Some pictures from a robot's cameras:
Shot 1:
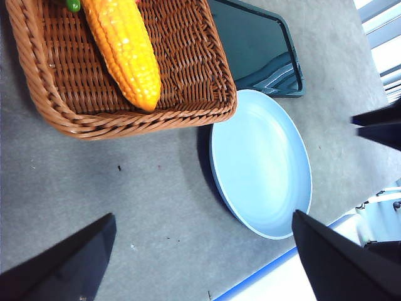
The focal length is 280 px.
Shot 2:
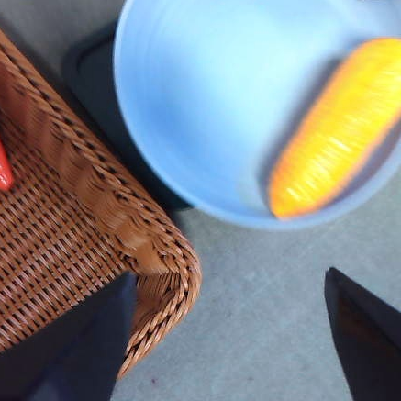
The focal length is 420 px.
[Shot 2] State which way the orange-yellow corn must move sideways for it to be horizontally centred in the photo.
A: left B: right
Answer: A: left
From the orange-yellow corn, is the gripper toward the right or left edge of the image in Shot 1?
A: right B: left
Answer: A: right
